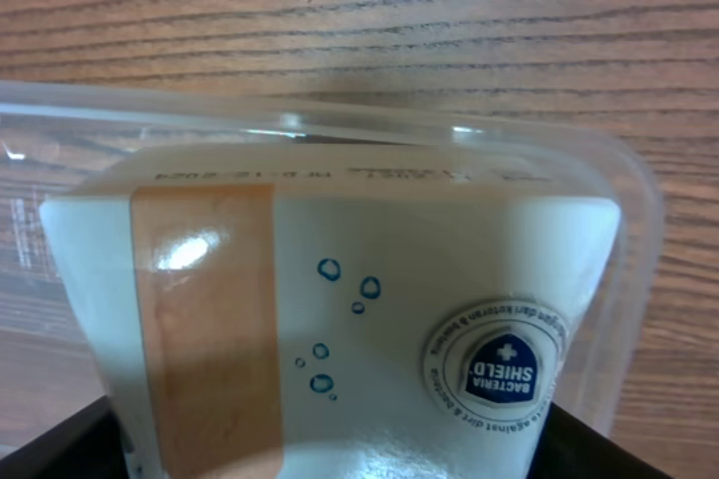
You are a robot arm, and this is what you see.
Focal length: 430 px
Input: You're trying to reach the container at (43,135). Move left or right?
Output: left
Input: How far ahead of the fingertips, in the direction they point, is the container at (43,135) (millimetres)? Roughly is fine.
Output: 122
